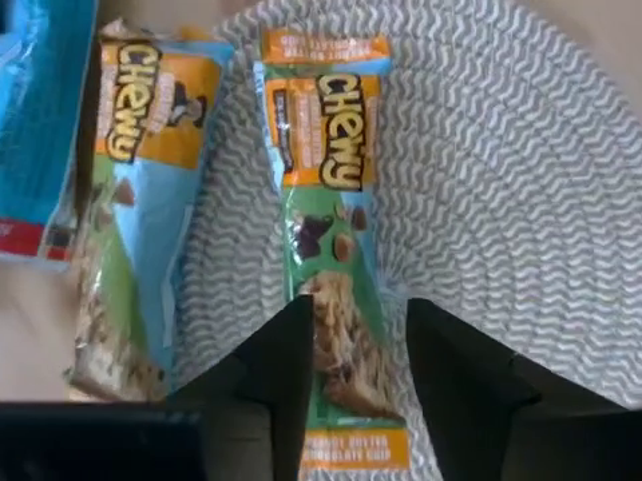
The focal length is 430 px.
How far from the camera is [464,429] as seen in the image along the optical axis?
0.073m

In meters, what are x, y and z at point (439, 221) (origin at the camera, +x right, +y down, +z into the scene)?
(0.040, -0.007, 0.147)

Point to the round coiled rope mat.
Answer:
(541, 201)

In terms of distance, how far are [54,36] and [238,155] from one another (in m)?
0.058

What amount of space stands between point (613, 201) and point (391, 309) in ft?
0.283

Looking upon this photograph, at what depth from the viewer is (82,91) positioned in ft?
0.425

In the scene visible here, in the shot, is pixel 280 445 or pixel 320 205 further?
pixel 320 205

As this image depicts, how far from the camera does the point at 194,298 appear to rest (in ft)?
0.443

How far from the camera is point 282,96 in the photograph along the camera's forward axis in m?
0.123

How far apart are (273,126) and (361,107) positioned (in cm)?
2.6

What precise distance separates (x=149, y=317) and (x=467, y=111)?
0.387 ft

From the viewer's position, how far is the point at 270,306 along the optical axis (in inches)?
5.51

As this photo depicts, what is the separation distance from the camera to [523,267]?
148mm

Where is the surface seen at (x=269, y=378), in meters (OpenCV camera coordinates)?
(-0.008, 0.021, 0.064)

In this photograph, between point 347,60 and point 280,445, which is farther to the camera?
point 347,60

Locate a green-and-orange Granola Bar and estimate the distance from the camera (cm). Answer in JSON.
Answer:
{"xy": [327, 241], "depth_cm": 11.9}

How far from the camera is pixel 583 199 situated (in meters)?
0.146

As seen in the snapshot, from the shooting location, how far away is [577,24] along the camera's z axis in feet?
0.466

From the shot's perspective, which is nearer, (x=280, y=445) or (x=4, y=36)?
(x=280, y=445)
